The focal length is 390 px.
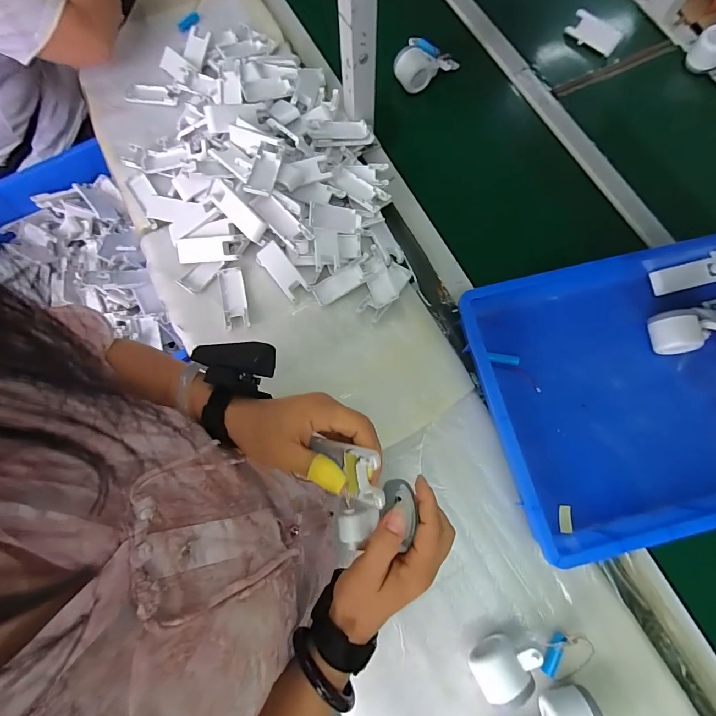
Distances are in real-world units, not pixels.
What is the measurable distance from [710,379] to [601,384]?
0.16 metres

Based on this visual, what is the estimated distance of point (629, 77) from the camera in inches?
29.73

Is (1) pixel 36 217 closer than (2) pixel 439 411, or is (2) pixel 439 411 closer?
(2) pixel 439 411

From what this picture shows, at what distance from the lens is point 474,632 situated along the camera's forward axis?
19.58 inches

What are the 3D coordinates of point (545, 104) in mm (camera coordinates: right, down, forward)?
(357, -484, 737)

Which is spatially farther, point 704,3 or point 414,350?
point 704,3

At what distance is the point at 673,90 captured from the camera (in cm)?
75.4

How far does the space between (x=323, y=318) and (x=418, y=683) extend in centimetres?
50.3

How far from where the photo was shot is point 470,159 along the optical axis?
80.9 centimetres

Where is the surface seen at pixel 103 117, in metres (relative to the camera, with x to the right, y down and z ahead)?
(-0.513, -0.484, 0.781)

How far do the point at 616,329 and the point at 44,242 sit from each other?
3.547 feet

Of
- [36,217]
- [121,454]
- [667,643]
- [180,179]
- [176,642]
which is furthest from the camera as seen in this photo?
[36,217]

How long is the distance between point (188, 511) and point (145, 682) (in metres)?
0.09

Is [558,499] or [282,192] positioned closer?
[558,499]

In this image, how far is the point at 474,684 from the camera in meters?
0.48

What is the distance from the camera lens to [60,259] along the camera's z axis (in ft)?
2.61

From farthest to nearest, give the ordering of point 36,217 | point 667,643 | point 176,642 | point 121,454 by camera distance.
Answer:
1. point 36,217
2. point 667,643
3. point 121,454
4. point 176,642

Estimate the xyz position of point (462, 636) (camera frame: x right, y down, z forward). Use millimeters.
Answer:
(135, 358, 497)

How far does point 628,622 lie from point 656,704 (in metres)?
0.09

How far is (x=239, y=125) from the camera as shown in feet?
2.00

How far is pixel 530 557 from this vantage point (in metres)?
0.52

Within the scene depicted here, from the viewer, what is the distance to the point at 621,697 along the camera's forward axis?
0.47 meters

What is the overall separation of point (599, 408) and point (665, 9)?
0.85 m
